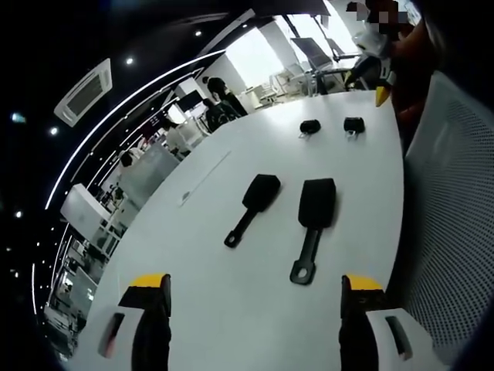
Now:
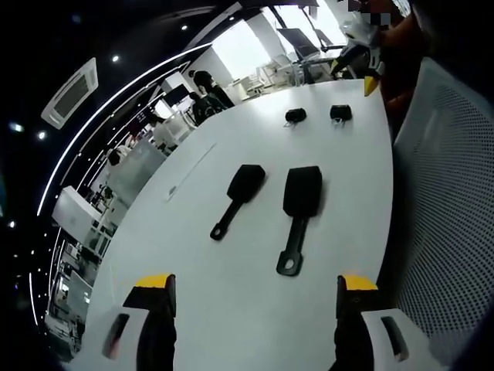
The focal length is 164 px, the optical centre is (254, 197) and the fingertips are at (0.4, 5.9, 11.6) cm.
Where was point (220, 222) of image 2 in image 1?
[234, 230]
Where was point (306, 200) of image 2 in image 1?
[320, 211]
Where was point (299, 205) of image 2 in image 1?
[313, 217]
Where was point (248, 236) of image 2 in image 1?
[263, 244]
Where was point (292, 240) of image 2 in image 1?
[305, 250]
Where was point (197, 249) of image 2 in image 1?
[210, 255]
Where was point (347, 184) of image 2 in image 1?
[360, 196]
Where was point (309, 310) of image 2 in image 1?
[319, 317]
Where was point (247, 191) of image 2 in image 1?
[262, 200]
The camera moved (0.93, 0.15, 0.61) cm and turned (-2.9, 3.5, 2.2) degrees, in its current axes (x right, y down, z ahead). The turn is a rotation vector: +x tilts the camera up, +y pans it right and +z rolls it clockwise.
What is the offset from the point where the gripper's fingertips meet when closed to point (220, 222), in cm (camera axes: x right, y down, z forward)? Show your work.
Match in image 1: (234, 230)
Lens distortion: small
With the camera's turn undone = (234, 230) rotated by (2.9, -3.5, -2.2) degrees = (225, 223)
Disparity in x = 225 − 220 = 5 px, too small to triangulate
Estimated depth ≈ 28.7 cm
Right of the camera ≈ -6.1 cm
Down from the camera ≈ 4.6 cm
From the fingertips = (right, down, depth) − fingertips = (-6.1, 4.6, 28.7) − (0.4, 5.9, 11.6) = (-6.5, -1.3, 17.1) cm
Would the fingertips close on that exact spot? no
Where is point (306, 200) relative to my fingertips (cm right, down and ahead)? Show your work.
Match in image 1: (320, 211)
Lens distortion: small
With the camera's turn undone = (320, 211) rotated by (2.9, -3.5, -2.2) degrees = (309, 200)
Disparity in x = 309 − 306 = 3 px, too small to triangulate
Estimated depth ≈ 20.7 cm
Right of the camera ≈ 6.8 cm
Down from the camera ≈ 0.4 cm
From the fingertips = (right, down, depth) − fingertips = (6.8, 0.4, 20.7) − (0.4, 5.9, 11.6) = (6.4, -5.5, 9.1) cm
Would the fingertips close on that exact spot? no
